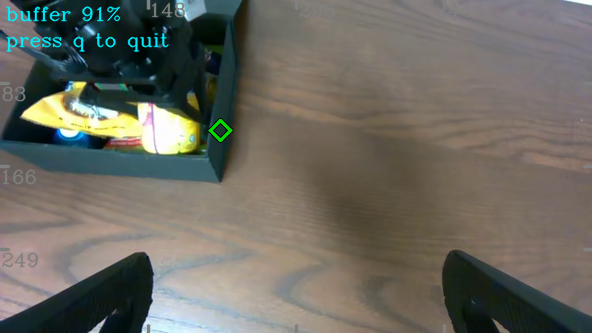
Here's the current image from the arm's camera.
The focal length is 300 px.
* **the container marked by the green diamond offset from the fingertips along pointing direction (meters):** 0.25
